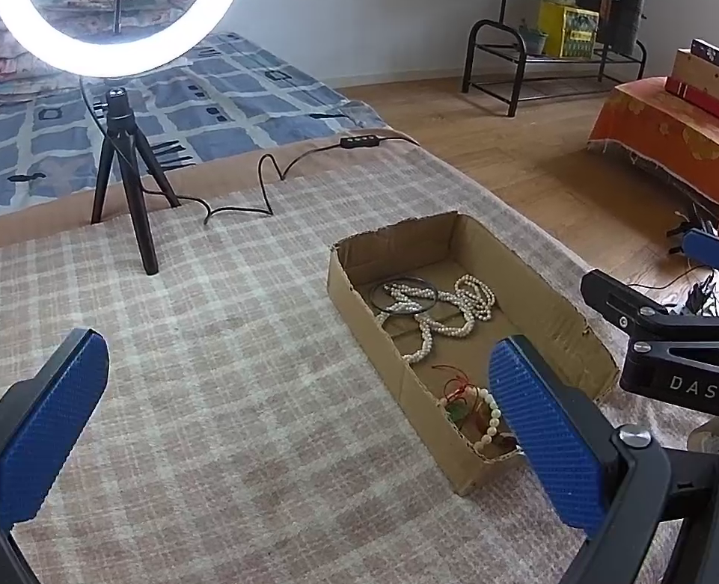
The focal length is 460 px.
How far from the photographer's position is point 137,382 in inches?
14.44

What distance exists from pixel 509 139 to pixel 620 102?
48.7 cm

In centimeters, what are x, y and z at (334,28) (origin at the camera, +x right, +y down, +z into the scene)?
(-8.1, -110.8, 172.5)

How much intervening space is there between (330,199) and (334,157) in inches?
4.95

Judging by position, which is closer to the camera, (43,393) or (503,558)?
(43,393)

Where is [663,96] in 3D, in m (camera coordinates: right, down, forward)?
(1.286, -0.708, 1.466)

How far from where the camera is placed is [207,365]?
395mm

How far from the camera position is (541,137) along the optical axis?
1726mm

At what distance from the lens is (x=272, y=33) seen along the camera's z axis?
1600 millimetres

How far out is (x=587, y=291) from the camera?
0.213 meters

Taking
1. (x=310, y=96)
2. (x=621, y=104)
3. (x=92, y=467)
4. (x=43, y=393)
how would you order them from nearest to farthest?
(x=43, y=393) < (x=92, y=467) < (x=310, y=96) < (x=621, y=104)

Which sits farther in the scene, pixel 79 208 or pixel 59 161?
pixel 59 161

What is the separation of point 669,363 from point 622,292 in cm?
5.1

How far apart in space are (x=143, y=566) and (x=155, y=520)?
0.039 meters

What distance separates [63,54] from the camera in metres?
0.327

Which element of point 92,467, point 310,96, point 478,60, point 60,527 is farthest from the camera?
point 478,60

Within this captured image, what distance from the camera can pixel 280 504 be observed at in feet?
1.025

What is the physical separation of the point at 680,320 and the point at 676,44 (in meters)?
3.288

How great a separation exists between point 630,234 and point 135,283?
4.430 ft

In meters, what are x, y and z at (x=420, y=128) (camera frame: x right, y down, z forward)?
(0.244, -0.609, 1.665)

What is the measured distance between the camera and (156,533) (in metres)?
0.276

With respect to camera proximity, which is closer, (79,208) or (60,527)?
(60,527)

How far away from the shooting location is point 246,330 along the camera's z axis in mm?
432
